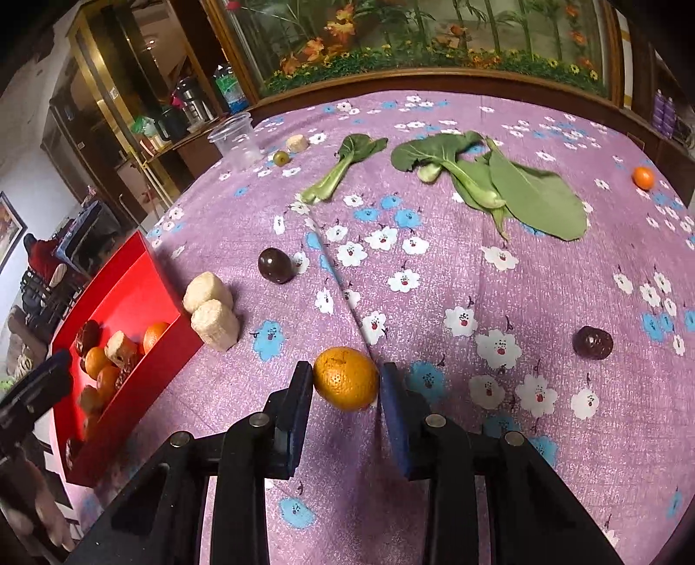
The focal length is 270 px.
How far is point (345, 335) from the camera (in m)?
0.16
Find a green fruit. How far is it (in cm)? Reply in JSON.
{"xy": [281, 157], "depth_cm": 32.3}
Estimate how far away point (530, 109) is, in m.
0.31
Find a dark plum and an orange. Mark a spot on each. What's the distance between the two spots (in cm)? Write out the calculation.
Dark plum: pixel (275, 265), depth ≈ 18.8 cm
Orange: pixel (346, 378), depth ≈ 11.3 cm
Difference in the image plane ≈ 7.8 cm
Depth difference = 18.8 - 11.3 = 7.5 cm
Distance = √(difference in the image plane² + depth difference²) = √(7.8² + 7.5²) = 10.8 cm
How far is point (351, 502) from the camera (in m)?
0.10
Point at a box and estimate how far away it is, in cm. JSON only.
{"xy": [130, 278], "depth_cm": 27.3}
